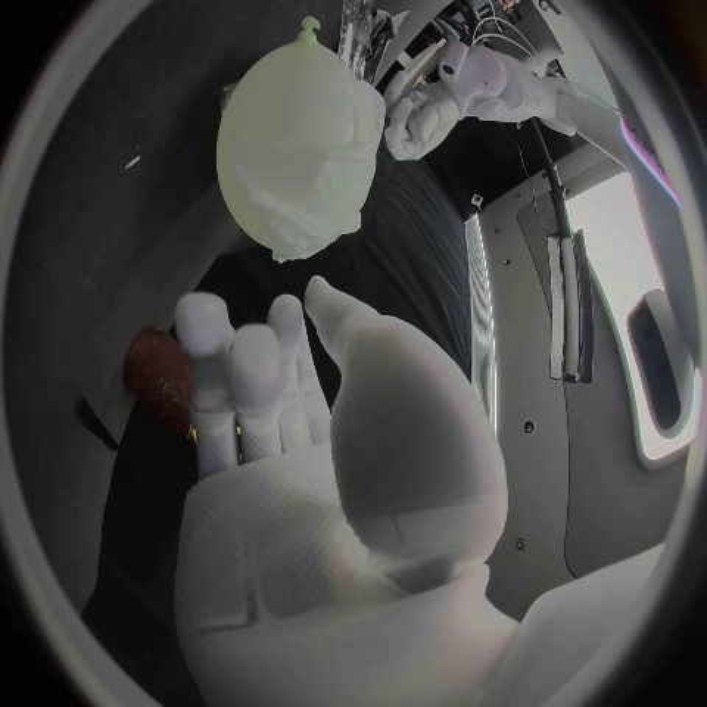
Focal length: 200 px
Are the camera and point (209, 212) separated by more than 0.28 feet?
Yes.
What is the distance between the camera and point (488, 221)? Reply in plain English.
Depth: 6.2 feet.
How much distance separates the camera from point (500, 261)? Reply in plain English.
It's about 5.3 feet away.
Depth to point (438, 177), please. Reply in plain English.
I'd estimate 6.5 feet.
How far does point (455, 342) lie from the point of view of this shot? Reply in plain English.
I'd estimate 4.6 feet.
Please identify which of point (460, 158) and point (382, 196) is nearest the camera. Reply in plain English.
Point (382, 196), by the look of it.
